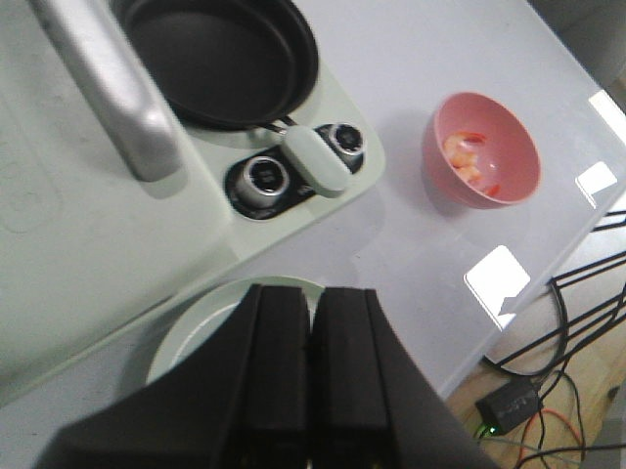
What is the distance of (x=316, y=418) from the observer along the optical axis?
0.247 feet

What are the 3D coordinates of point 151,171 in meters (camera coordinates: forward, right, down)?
(0.242, -0.082, -0.021)

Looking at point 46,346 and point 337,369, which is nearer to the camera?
point 337,369

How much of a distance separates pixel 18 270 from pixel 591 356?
166.3 cm

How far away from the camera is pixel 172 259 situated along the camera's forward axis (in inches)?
9.61

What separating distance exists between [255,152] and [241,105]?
4.5cm

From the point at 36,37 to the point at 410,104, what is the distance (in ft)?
1.324

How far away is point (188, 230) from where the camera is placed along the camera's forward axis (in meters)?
0.248

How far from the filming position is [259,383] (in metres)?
0.080

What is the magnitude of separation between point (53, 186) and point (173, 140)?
0.208 ft

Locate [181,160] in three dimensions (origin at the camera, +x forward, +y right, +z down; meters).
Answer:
(0.252, -0.069, -0.027)

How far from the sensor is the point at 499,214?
1.781ft

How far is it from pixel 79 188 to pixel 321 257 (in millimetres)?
228

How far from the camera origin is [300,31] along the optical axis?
1.385ft

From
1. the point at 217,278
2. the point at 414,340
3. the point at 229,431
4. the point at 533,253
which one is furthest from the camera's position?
the point at 533,253

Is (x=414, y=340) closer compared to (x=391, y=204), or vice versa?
(x=414, y=340)

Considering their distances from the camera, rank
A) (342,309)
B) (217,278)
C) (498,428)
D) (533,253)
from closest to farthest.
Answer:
(342,309)
(217,278)
(533,253)
(498,428)

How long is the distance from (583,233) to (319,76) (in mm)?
387

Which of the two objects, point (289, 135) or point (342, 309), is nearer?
point (342, 309)

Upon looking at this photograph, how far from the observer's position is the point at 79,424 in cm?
6.5

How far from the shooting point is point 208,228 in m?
0.253

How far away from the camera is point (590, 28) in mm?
826

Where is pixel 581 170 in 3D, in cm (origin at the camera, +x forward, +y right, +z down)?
(63.8, 35.3, -5.6)
